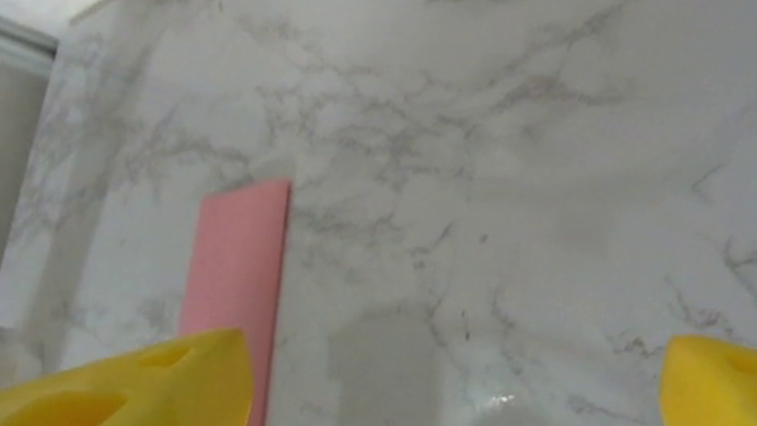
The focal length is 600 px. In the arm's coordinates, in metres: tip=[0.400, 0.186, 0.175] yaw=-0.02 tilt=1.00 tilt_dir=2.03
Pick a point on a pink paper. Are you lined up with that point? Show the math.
Pink paper: at (237, 252)
Spot straight below the gripper: (718, 383)
Gap right in the picture ≈ -0.283 m
Gap up in the picture ≈ 0.079 m
Picture right, in the arm's axes = (cos(yaw), sin(yaw)) = (cos(-0.02), sin(-0.02)) = (1.000, -0.020)
Picture up, in the arm's axes = (-sin(yaw), cos(yaw)) = (0.020, 1.000)
Move = gap right × picture right + gap up × picture up = -0.283 × (1.000, -0.020) + 0.079 × (0.020, 1.000) = (-0.281, 0.085) m
Goal = tip + move = (0.400, 0.186) + (-0.281, 0.085) = (0.119, 0.271) m
Distance to move = √((-0.281)² + 0.085²) = 0.294 m
Lined up (within 0.02 m)? 0.294 ≥ 0.02, so no
